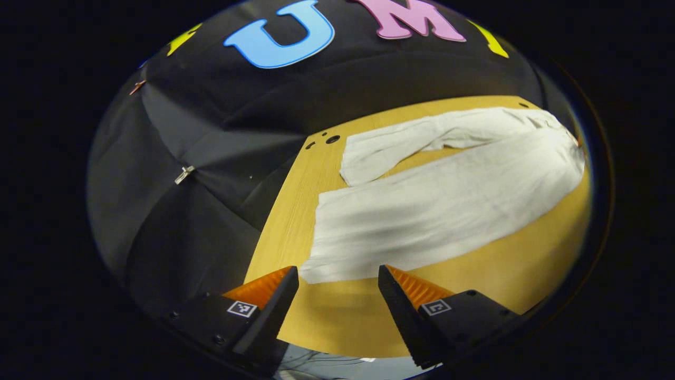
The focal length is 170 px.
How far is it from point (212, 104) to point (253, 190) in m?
0.47

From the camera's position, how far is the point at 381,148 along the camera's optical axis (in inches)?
15.44

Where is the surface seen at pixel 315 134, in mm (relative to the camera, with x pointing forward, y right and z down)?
(675, -94, -287)

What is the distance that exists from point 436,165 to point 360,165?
0.559 ft

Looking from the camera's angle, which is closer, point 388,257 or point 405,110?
point 388,257

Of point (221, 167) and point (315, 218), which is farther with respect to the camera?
point (221, 167)

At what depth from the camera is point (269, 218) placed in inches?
15.50

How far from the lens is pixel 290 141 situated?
26.52 inches

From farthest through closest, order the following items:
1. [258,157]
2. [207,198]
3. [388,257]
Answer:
[258,157] > [207,198] > [388,257]

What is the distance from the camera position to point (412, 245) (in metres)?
0.20

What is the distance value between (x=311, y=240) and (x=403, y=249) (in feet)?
0.53

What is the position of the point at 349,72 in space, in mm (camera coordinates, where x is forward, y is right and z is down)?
(393, 40, -426)

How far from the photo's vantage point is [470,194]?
0.644 feet

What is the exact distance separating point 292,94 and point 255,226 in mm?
643

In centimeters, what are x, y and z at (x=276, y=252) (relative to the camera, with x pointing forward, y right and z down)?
(30.0, -12.1, 13.2)

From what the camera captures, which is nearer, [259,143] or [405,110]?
[405,110]

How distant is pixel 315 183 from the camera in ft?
1.37

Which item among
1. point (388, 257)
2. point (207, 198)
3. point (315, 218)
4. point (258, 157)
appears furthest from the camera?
point (258, 157)

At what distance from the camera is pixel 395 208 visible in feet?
0.82

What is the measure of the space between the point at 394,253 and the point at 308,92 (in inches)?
22.45

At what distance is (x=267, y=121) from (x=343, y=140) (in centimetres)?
31.8

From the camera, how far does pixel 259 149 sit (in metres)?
0.64

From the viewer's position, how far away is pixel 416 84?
16.26 inches
